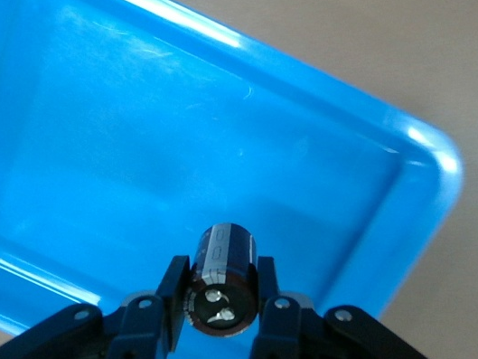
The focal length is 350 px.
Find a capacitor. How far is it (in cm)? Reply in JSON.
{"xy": [220, 301], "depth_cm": 13.0}
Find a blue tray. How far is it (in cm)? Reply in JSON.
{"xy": [124, 123], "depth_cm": 24.2}
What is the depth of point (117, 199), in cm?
25.6
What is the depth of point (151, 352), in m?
0.087
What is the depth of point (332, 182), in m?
0.245
